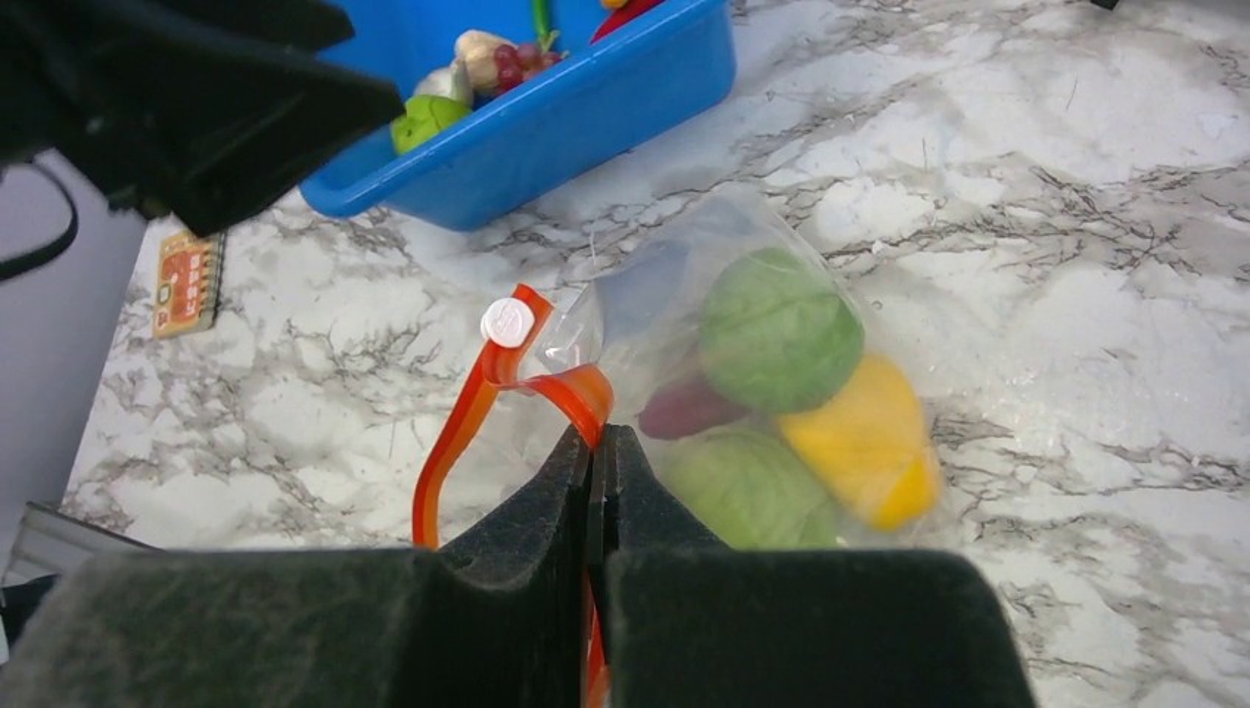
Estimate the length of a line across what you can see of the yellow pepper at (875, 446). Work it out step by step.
True span ~ 5.7 cm
Edge pixels: (825, 482), (922, 414)
Apparent span = sqrt((922 - 825)**2 + (482 - 414)**2) = 118 px
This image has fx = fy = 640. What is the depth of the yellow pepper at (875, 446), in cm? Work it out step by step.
Depth = focal length * true span / apparent span = 640 * 5.7 / 118 = 30.9 cm
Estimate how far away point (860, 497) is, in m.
0.298
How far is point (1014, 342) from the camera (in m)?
0.351
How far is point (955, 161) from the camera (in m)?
0.382
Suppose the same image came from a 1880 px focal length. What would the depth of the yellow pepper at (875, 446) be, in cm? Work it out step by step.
Depth = focal length * true span / apparent span = 1880 * 5.7 / 118 = 90.8 cm
